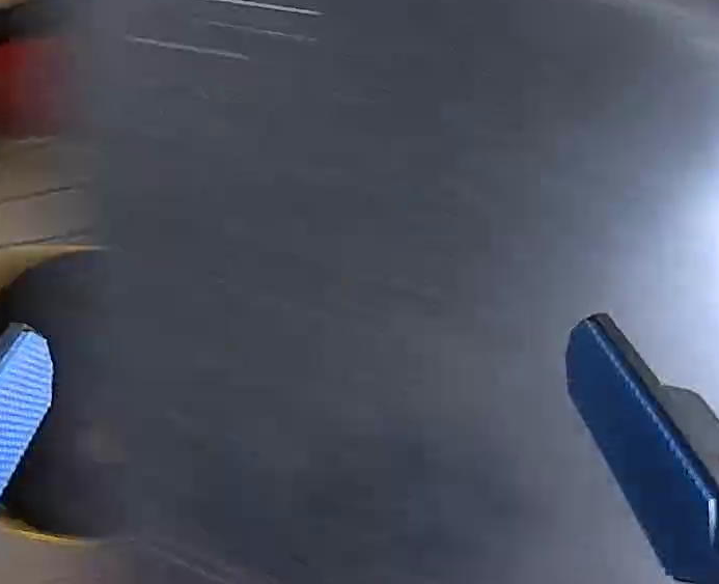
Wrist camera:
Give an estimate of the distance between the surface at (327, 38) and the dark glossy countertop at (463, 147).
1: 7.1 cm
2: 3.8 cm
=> 1
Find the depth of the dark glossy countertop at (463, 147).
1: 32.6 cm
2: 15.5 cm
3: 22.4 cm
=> 3
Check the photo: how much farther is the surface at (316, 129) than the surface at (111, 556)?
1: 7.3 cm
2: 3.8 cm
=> 2
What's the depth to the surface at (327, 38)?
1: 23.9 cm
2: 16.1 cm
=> 1
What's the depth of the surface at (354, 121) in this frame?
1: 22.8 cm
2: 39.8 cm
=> 1
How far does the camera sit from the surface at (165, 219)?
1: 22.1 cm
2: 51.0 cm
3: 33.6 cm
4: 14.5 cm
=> 1
